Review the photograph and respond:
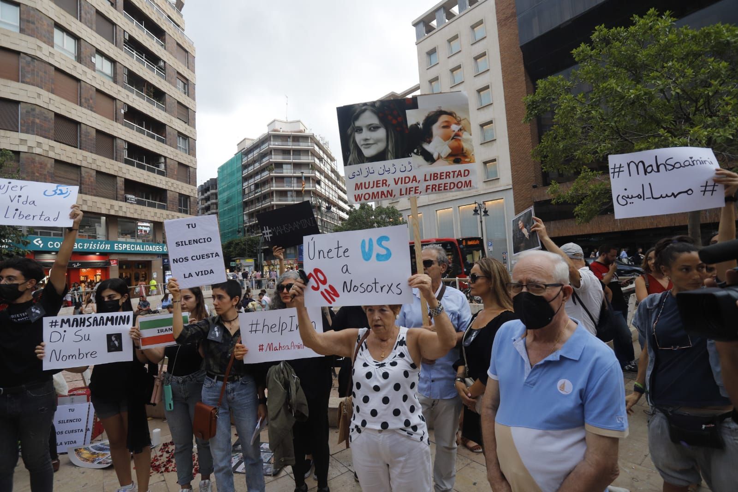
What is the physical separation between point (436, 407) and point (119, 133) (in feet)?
101

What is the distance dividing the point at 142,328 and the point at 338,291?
1.95 metres

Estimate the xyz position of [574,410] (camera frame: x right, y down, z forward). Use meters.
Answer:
(0.85, 0.68, 1.45)

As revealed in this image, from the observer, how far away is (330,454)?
12.1 ft

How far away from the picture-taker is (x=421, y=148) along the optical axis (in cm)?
287

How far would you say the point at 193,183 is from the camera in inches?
1281

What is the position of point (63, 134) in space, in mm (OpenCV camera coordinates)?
(-19080, -6984, 21766)

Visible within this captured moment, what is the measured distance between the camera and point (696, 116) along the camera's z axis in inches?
318

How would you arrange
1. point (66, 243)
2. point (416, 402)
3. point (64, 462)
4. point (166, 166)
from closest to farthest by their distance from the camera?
point (416, 402)
point (66, 243)
point (64, 462)
point (166, 166)

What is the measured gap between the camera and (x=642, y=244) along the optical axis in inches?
936

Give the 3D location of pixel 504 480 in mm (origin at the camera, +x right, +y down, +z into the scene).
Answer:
(650, 1123, 1673)

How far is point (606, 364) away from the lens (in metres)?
1.46

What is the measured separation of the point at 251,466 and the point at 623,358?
4.95 metres

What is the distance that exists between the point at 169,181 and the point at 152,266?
7.26 meters

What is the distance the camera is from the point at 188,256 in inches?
126

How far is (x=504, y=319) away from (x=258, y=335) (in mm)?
2017

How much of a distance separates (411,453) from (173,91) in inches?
1431

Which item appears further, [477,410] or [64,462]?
[64,462]

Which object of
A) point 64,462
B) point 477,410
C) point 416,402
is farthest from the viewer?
point 64,462

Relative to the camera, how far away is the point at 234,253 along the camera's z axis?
5928 centimetres

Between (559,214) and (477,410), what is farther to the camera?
(559,214)

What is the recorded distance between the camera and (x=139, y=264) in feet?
91.6

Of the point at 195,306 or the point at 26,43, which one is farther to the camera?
the point at 26,43
